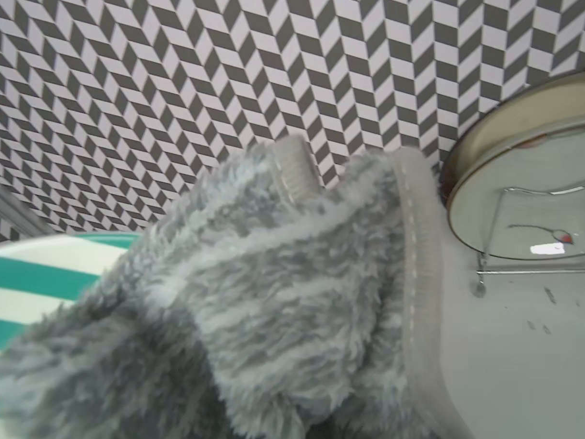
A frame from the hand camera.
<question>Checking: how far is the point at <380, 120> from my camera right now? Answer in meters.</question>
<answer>Around 0.42 meters.</answer>
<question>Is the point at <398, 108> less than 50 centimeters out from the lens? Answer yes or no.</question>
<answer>Yes.</answer>
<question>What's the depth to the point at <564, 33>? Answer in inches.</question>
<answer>Around 14 inches.</answer>
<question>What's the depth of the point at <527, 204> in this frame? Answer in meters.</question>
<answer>Around 0.31 meters.</answer>
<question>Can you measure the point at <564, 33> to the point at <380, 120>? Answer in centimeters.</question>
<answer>Around 18 centimeters.</answer>
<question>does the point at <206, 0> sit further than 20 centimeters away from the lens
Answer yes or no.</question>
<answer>Yes.</answer>
